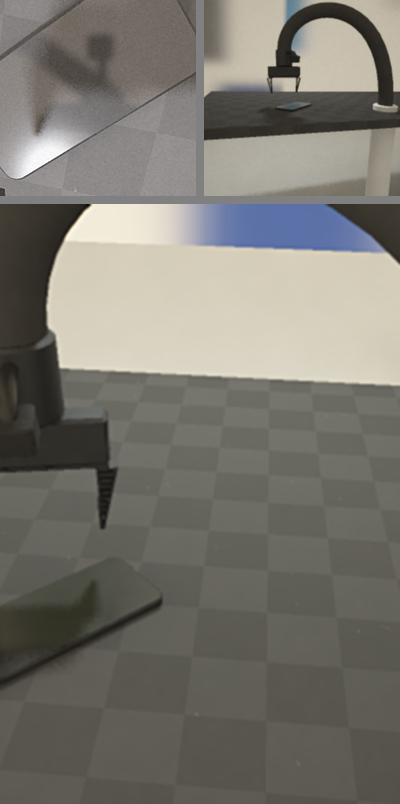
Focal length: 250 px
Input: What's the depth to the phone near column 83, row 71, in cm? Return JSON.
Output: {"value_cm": 16.2}
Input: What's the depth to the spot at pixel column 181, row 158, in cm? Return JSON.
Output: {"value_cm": 18.1}
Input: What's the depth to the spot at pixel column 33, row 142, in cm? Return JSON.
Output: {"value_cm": 17.1}
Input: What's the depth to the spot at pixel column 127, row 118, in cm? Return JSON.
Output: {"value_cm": 17.6}
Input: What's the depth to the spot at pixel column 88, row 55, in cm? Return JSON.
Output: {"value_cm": 16.0}
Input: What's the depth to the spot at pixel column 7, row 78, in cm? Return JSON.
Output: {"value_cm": 16.3}
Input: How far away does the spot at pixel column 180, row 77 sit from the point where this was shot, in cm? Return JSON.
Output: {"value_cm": 16.2}
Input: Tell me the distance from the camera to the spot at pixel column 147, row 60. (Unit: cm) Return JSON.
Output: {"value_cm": 16.0}
